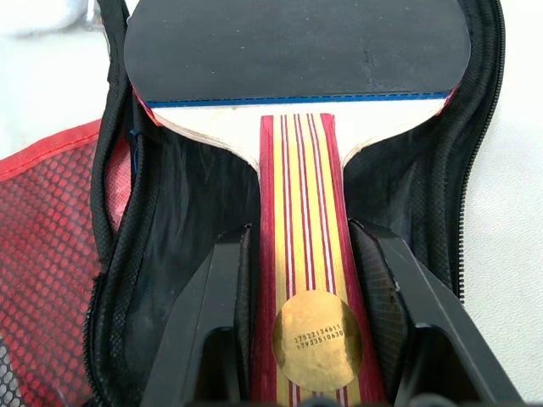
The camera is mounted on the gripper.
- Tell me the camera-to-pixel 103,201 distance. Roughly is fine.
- 14cm.
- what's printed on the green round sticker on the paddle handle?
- the round sticker is gold, not green
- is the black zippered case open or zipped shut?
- the black case is unzipped and open.
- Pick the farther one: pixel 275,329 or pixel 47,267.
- Pixel 47,267.
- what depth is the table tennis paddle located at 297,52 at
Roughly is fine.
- 13cm.
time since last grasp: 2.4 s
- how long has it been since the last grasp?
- 2.4 s
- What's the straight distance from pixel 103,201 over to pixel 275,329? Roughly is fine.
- 10cm.
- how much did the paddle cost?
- i can't tell the price of the paddle from a photo.
